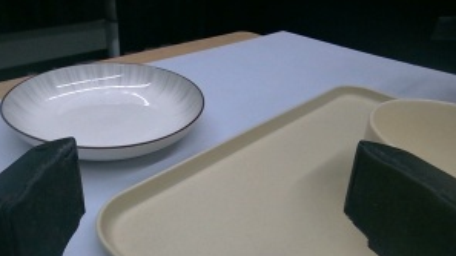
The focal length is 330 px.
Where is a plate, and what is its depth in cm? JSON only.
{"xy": [105, 108], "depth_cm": 34.7}
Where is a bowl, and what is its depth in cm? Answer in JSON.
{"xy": [450, 138], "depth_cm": 25.3}
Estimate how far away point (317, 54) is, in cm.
56.2
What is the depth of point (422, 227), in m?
0.075
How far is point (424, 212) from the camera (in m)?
0.074
